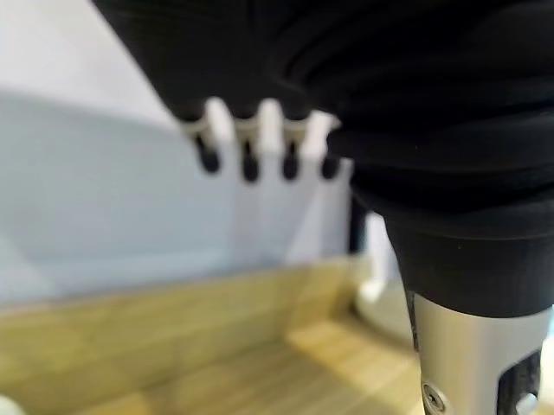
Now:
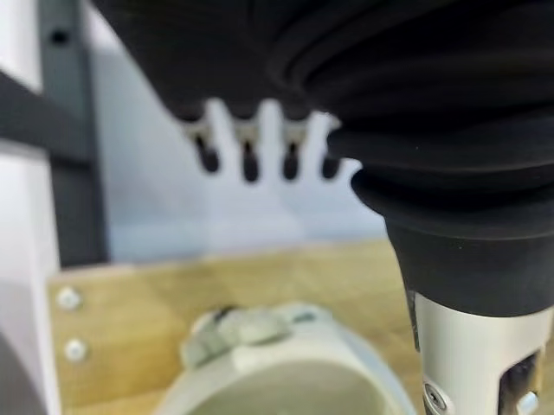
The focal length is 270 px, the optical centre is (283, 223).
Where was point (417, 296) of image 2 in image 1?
on the gripper
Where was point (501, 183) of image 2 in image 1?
on the gripper
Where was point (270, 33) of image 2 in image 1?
on the gripper
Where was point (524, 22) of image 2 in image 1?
on the gripper
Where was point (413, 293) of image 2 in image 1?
on the gripper
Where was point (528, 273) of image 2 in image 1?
on the gripper
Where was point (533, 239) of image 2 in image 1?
on the gripper
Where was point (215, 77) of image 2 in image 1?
on the gripper
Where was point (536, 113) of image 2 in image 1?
on the gripper
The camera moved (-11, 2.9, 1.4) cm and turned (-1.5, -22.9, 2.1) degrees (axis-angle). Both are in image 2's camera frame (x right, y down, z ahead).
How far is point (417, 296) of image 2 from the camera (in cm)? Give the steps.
Same point in image 1: it moves with the camera, so can't triangulate
Estimated depth: about 8.8 cm
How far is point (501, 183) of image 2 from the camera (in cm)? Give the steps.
Same point in image 1: it moves with the camera, so can't triangulate
Estimated depth: about 5.6 cm
